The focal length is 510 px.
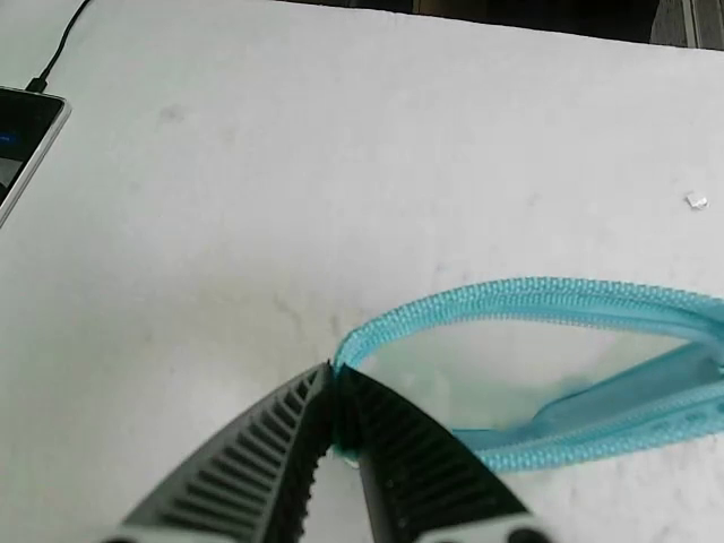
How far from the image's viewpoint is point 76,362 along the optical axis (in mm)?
294

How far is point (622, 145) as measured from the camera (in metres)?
0.317

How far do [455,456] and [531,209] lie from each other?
241mm

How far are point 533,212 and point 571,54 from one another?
106 mm

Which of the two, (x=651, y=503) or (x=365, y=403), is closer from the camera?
(x=365, y=403)

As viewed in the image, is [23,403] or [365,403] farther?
[23,403]

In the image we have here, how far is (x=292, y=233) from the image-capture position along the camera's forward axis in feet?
1.006

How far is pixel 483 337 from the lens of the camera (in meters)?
0.288

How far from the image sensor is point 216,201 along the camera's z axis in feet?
1.015

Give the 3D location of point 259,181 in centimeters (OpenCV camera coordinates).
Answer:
(-5.5, -5.0, 31.2)

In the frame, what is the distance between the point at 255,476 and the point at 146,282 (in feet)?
0.770

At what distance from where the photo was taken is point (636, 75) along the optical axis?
0.324 meters

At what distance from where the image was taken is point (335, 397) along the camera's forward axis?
128mm

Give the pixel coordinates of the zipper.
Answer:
(543, 295)

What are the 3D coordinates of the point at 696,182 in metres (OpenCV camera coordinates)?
(0.210, -0.050, 0.313)

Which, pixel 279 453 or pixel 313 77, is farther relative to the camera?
pixel 313 77

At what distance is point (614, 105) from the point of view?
321mm

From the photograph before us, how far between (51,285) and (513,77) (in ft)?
1.001
